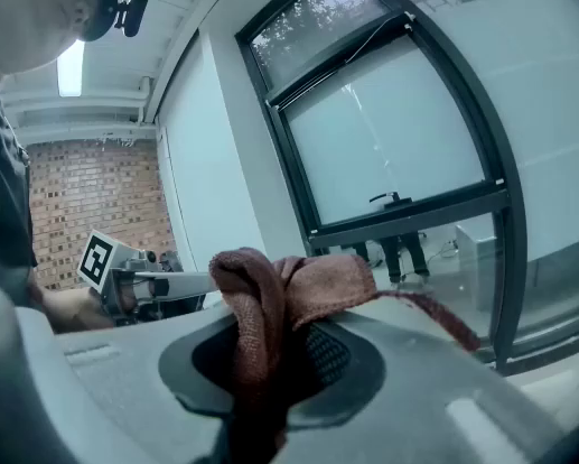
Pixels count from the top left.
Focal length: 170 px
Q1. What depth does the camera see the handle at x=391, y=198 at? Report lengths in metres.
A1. 0.676 m

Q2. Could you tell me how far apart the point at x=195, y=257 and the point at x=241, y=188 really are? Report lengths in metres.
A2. 0.857 m

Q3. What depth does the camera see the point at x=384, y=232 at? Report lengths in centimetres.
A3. 69.0 cm

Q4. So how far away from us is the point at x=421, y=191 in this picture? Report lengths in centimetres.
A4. 61.1 cm

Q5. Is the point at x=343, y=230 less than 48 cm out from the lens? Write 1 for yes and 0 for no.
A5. 0

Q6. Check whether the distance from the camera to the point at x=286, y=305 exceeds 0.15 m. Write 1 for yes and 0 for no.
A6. 0

